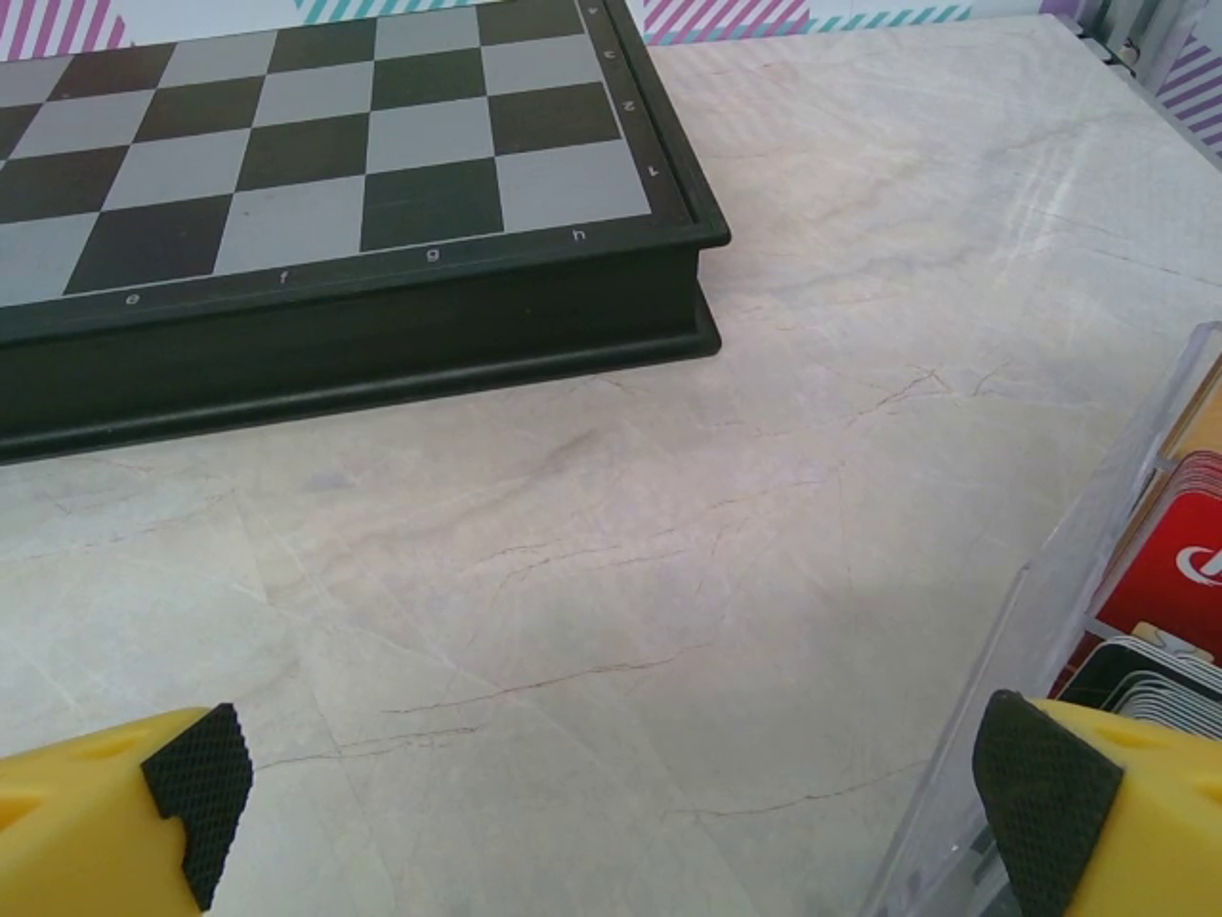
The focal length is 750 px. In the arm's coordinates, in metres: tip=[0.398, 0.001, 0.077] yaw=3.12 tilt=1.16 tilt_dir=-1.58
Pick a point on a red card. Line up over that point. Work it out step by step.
Red card: pixel (1173, 568)
Going straight down, the gripper lands at: (629, 867)
Offset right in the picture ≈ 0.092 m
Offset up in the picture ≈ 0.032 m
Picture right, in the arm's axes = (cos(yaw), sin(yaw)) = (cos(3.12), sin(3.12)) = (-1.000, 0.022)
Picture up, in the arm's axes = (-sin(yaw), cos(yaw)) = (-0.022, -1.000)
Move = offset right · picture right + offset up · picture up = 0.092 · (-1.000, 0.022) + 0.032 · (-0.022, -1.000) = (-0.093, -0.030) m
Target = tip + move = (0.398, 0.001) + (-0.093, -0.030) = (0.305, -0.029) m
Length of the move = √((-0.093)² + (-0.030)²) = 0.098 m
Already lined up (within 0.02 m)? 0.098 ≥ 0.02, so no
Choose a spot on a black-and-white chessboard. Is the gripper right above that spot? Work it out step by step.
Black-and-white chessboard: pixel (325, 172)
Going straight down, the gripper lands at: (629, 867)
Offset right in the picture ≈ -0.087 m
Offset up in the picture ≈ 0.184 m
Picture right, in the arm's axes = (cos(yaw), sin(yaw)) = (cos(3.12), sin(3.12)) = (-1.000, 0.022)
Picture up, in the arm's axes = (-sin(yaw), cos(yaw)) = (-0.022, -1.000)
Move = offset right · picture right + offset up · picture up = -0.087 · (-1.000, 0.022) + 0.184 · (-0.022, -1.000) = (0.083, -0.186) m
Target = tip + move = (0.398, 0.001) + (0.083, -0.186) = (0.481, -0.185) m
Length of the move = √(0.083² + (-0.186)²) = 0.204 m
Lined up (within 0.02 m)? 0.204 ≥ 0.02, so no
